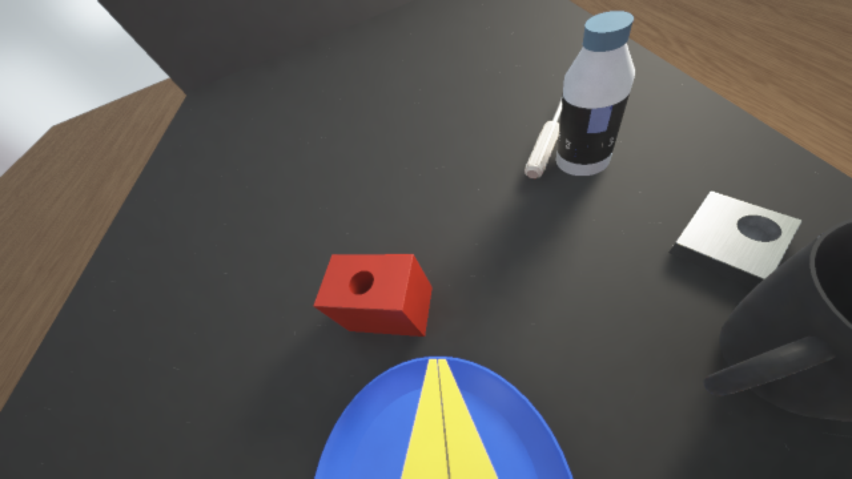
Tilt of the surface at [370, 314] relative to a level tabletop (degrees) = 89
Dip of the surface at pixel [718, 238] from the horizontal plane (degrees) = 0
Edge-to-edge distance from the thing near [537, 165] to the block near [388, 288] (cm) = 15.2
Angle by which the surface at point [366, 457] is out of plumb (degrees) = 90
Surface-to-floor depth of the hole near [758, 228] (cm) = 1.2
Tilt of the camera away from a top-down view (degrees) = 38
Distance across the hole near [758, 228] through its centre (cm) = 2.4
